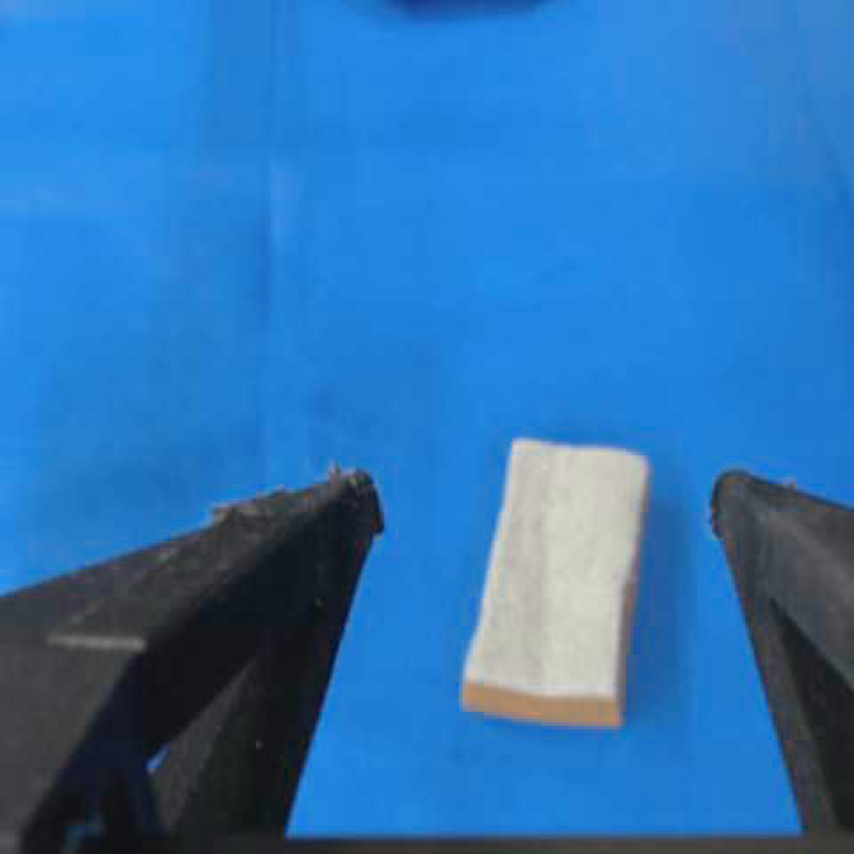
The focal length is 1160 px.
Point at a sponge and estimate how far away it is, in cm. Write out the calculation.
Position in the image: (557, 580)
Edge pixels: (540, 721), (571, 445)
Apparent size = √((571 − 540)² + (721 − 445)²) = 278 px
True size ≈ 11.0 cm
Distance = focal length × true size / apparent size = 1160 × 11.0 / 278 = 45.9 cm
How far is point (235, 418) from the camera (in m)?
0.501
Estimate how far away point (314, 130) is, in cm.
60.6
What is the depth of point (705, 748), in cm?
41.4
